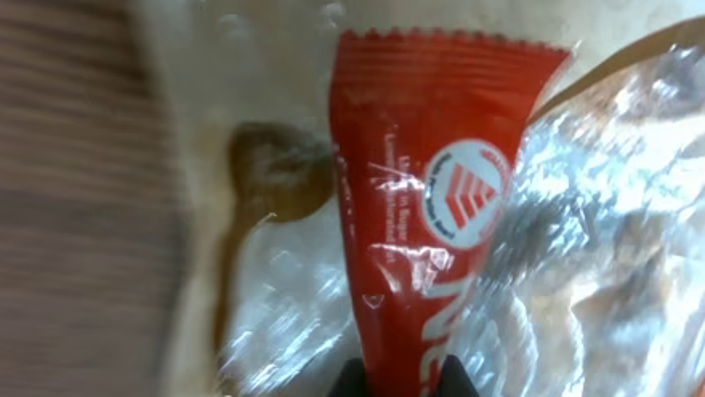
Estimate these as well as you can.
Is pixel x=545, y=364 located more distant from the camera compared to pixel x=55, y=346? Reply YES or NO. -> NO.
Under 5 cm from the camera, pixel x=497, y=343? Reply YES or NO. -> NO.
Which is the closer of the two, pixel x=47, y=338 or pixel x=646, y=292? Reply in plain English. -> Looking at pixel x=47, y=338 and pixel x=646, y=292, the camera sits closer to pixel x=646, y=292.
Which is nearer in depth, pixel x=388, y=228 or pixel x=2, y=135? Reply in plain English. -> In this photo, of pixel x=388, y=228 and pixel x=2, y=135, the one closer to the camera is pixel x=388, y=228.
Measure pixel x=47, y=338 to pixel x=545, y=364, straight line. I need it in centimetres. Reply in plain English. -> The Euclidean distance from pixel x=47, y=338 to pixel x=545, y=364 measures 11.8 cm.
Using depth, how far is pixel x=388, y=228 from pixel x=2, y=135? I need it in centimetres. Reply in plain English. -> In the real scene, pixel x=388, y=228 and pixel x=2, y=135 are separated by 8.4 cm, point to point.
